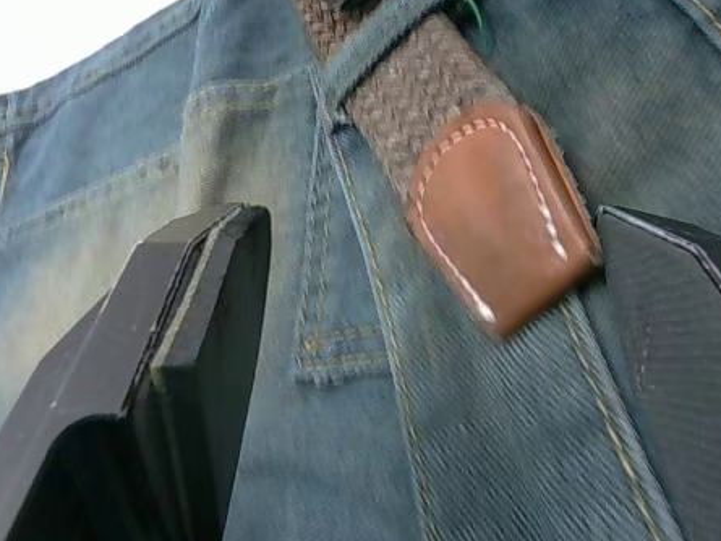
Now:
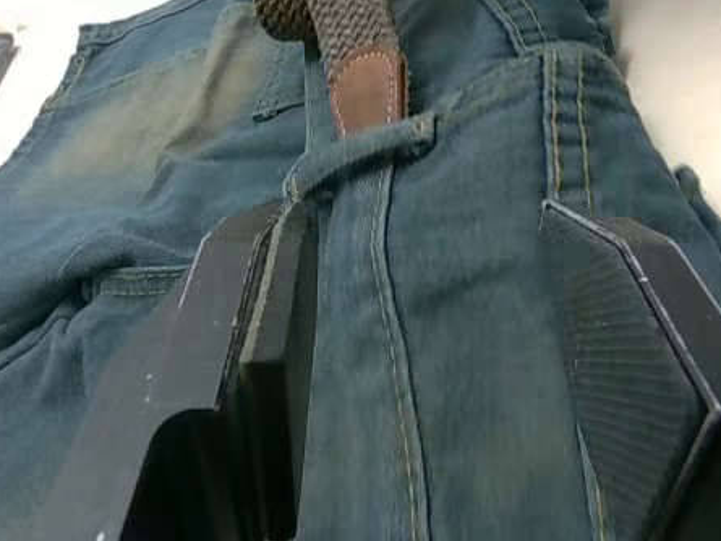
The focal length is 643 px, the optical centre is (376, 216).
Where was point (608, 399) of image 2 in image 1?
on the gripper
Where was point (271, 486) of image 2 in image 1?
on the gripper
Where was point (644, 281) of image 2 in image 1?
on the gripper
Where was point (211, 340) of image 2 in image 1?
on the gripper
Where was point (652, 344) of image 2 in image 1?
on the gripper
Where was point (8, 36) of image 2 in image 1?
out of view
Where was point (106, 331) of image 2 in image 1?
out of view
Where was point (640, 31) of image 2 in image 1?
out of view
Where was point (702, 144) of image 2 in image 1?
out of view
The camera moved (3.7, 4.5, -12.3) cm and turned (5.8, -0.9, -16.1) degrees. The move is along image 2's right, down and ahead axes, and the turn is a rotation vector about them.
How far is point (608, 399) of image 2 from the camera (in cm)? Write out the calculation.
Match in image 1: it moves with the camera, so can't triangulate
Depth: about 7.8 cm
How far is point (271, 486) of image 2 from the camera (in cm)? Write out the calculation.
Match in image 1: it moves with the camera, so can't triangulate
Depth: about 6.5 cm
